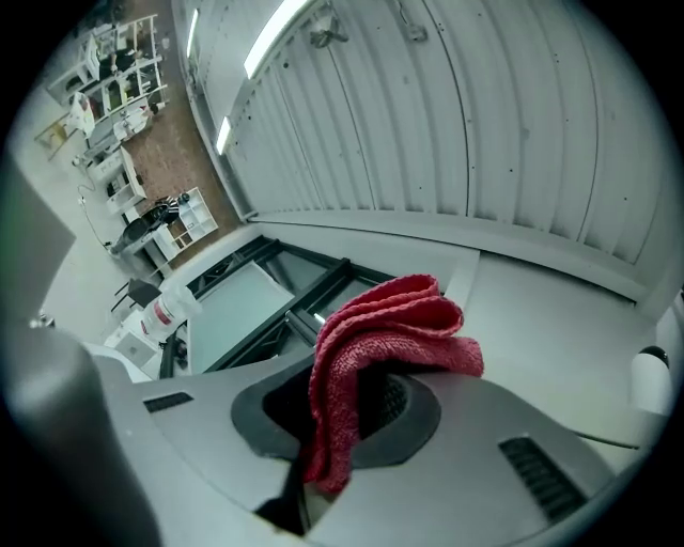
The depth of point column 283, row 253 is 2.580 m.
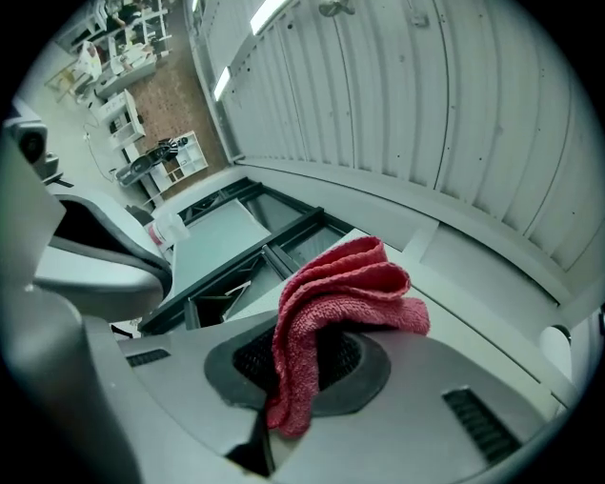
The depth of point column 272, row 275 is 1.216 m.
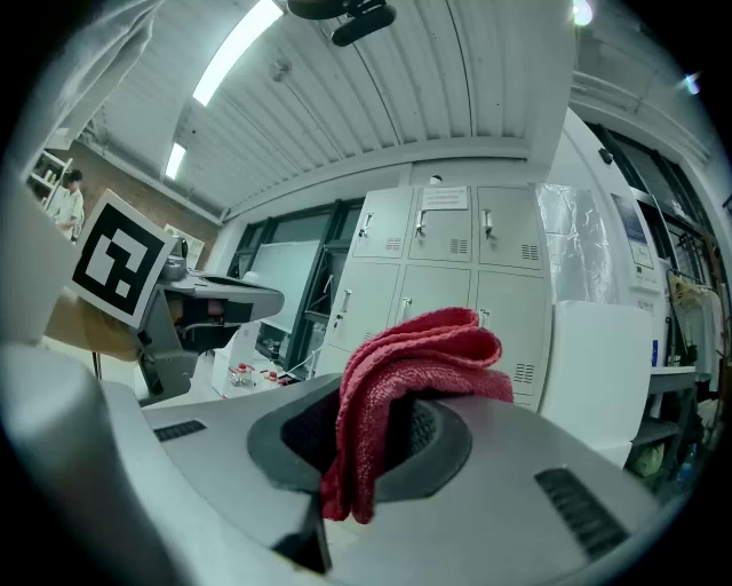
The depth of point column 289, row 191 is 2.266 m.
